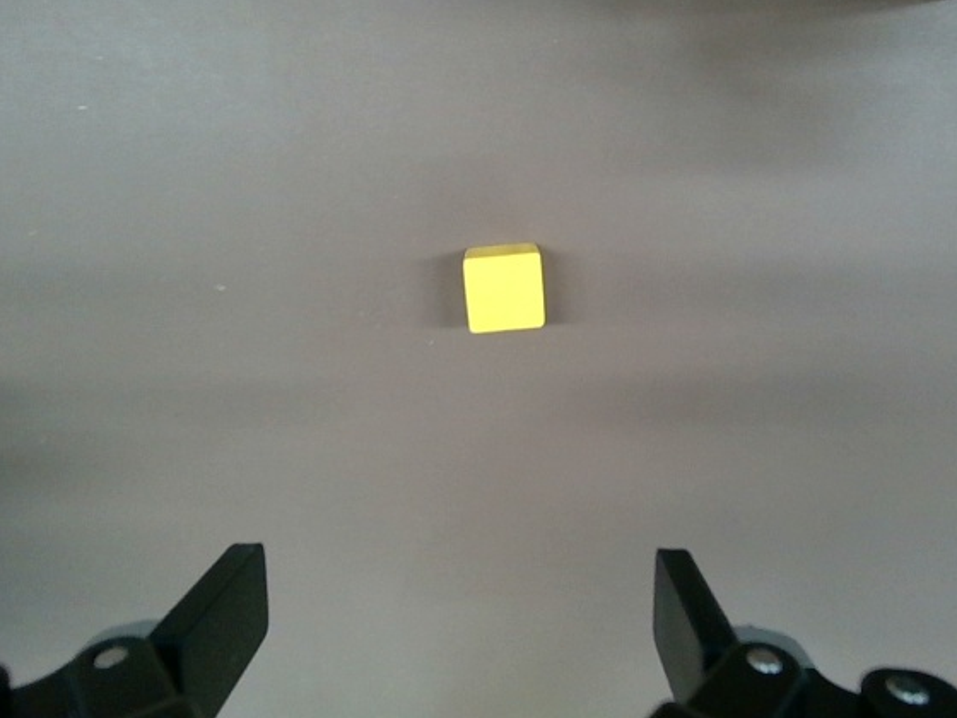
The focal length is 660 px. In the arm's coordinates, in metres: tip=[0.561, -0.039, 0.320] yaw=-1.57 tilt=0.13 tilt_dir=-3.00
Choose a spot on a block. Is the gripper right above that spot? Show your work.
Block: at (506, 289)
Going straight down, the gripper lands at: (481, 316)
Error right in the picture ≈ 0.016 m
Error up in the picture ≈ 0.017 m
Picture right, in the arm's axes = (cos(yaw), sin(yaw)) = (cos(-1.57), sin(-1.57)) = (0.001, -1.000)
Picture up, in the arm's axes = (-sin(yaw), cos(yaw)) = (1.000, 0.001)
Move = error right * picture right + error up * picture up = 0.016 * (0.001, -1.000) + 0.017 * (1.000, 0.001) = (0.017, -0.016) m
New position = tip + move = (0.561, -0.039) + (0.017, -0.016) = (0.578, -0.055) m
Distance to move = sqrt(0.017^2 + (-0.016)^2) = 0.023 m
Lined up (within 0.02 m)? 0.023 >= 0.02, so no
